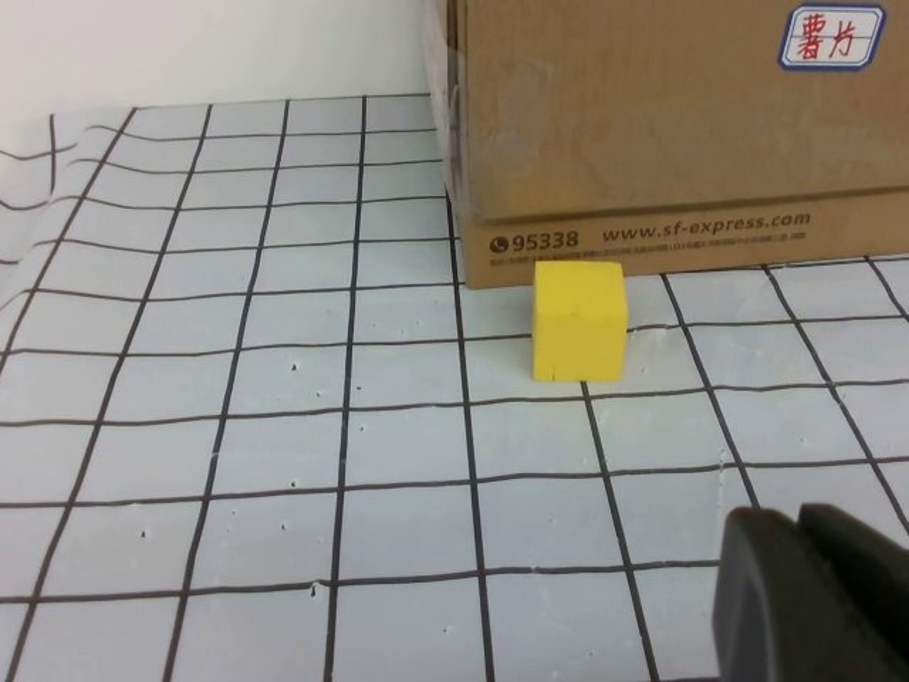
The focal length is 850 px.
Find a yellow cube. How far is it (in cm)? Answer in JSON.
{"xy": [578, 297], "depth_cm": 34.0}
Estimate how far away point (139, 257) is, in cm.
43.8
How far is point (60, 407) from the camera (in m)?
0.356
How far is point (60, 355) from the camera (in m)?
0.380
